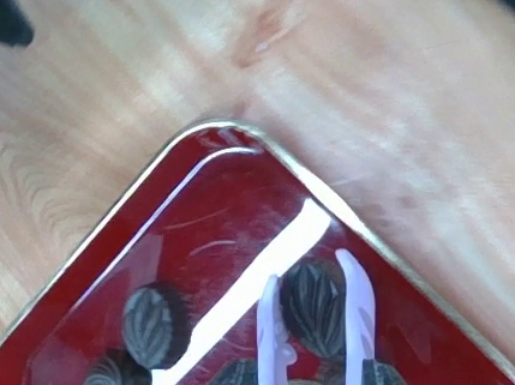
[request] How far from the camera would you say the round chocolate at pixel (157, 330) is?
(A) 33 inches
(B) 54 inches
(C) 20 inches
(D) 12 inches
[reply] (D) 12 inches
[request] Planning a pinch grasp: is the round chocolate at pixel (157, 330) narrower than the 0.51 inches finger gap?
(A) Yes
(B) No
[reply] (B) No
